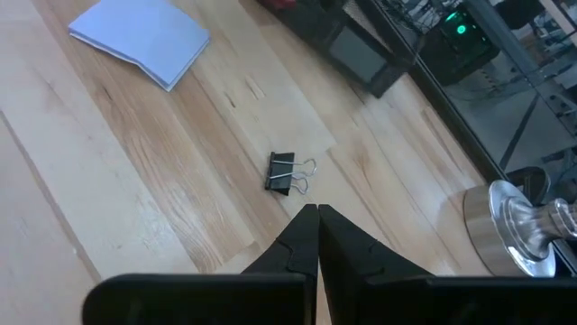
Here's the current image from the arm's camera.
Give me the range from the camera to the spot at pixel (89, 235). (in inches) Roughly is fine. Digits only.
6
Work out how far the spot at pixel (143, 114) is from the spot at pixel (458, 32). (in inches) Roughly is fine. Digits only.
108
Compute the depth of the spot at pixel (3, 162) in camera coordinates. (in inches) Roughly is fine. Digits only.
6
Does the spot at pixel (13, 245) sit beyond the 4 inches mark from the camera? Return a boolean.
true
